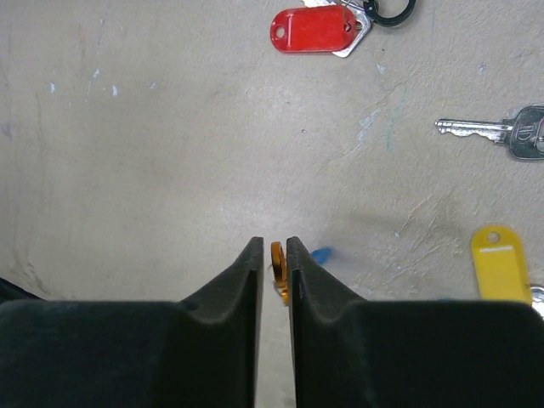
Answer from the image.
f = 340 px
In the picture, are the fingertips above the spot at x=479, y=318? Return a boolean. True.
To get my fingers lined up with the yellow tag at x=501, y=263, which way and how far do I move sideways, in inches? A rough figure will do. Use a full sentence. The lateral shift required before the jaws line up with the yellow tag at x=501, y=263 is 5 in to the right.
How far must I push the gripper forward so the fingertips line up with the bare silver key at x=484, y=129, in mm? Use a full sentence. Moving straight along its axis, the tool tip reaches the level of the bare silver key at x=484, y=129 after 48 mm.
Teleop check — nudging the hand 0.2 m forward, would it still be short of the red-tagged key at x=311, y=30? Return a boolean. false
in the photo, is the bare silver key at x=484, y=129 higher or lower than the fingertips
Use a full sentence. In the photo, the bare silver key at x=484, y=129 appears higher than the fingertips.
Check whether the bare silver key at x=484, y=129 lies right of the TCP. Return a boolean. true
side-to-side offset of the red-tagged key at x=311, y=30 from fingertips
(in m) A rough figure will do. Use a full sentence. The lateral offset of the red-tagged key at x=311, y=30 from the gripper fingertips is 0.02 m to the right.
